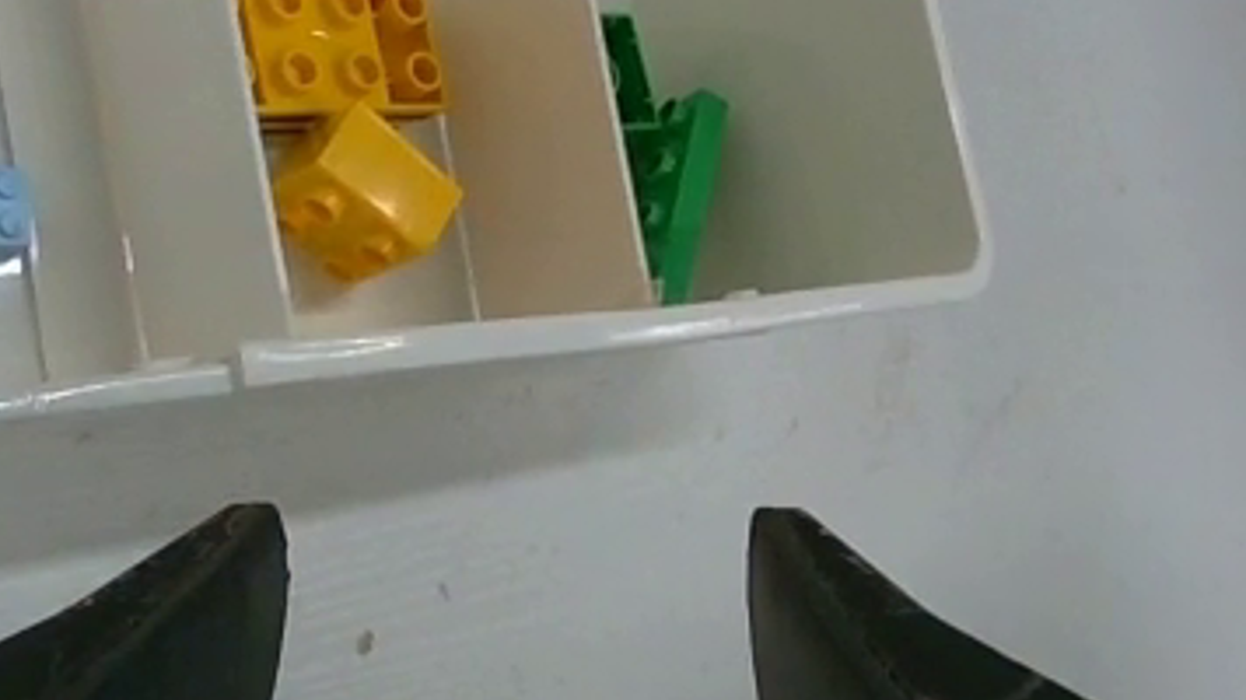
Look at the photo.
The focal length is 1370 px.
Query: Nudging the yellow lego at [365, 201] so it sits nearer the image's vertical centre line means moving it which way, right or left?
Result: Right.
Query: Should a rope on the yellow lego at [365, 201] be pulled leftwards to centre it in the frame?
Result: No.
